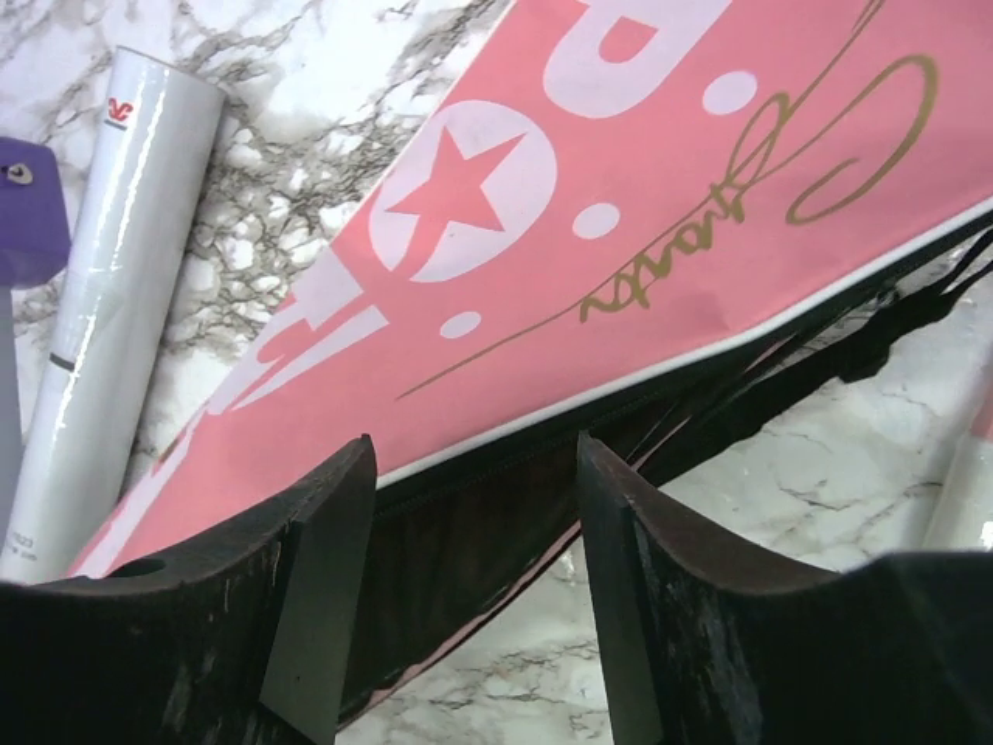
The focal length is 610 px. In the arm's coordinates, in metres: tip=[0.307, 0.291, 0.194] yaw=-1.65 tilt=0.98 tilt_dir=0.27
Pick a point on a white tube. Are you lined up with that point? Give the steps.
White tube: pixel (163, 112)
Going straight down, the gripper lands at: (646, 421)
Error right in the image ≈ -0.284 m
Error up in the image ≈ 0.193 m
Image right, in the arm's axes = (cos(yaw), sin(yaw)) = (cos(-1.65), sin(-1.65)) = (-0.079, -0.997)
Image up, in the arm's axes = (-sin(yaw), cos(yaw)) = (0.997, -0.079)
Move = error right × image right + error up × image up = -0.284 × (-0.079, -0.997) + 0.193 × (0.997, -0.079) = (0.215, 0.268) m
Goal = tip + move = (0.307, 0.291) + (0.215, 0.268) = (0.522, 0.559) m
Distance to move = √(0.215² + 0.268²) = 0.344 m
Lined up (within 0.02 m)? 0.344 ≥ 0.02, so no
